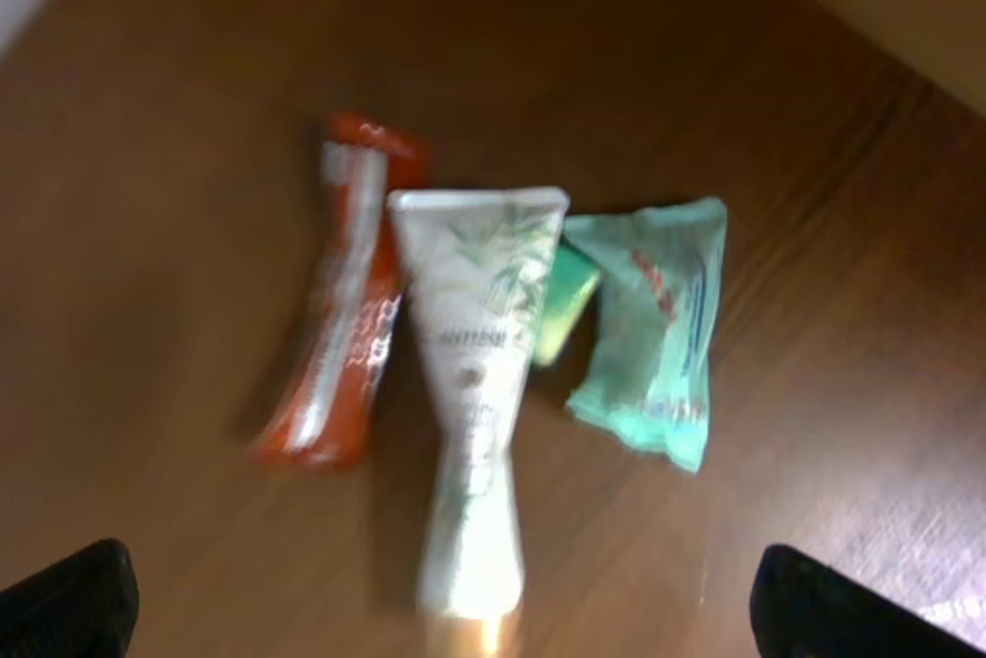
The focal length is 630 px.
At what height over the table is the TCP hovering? 22.6 centimeters.
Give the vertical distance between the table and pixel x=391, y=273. 3.2 centimeters.
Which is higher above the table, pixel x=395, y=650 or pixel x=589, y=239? Pixel x=589, y=239.
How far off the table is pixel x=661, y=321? 4.0 centimeters.
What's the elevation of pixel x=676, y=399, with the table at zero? 4.3 centimeters.
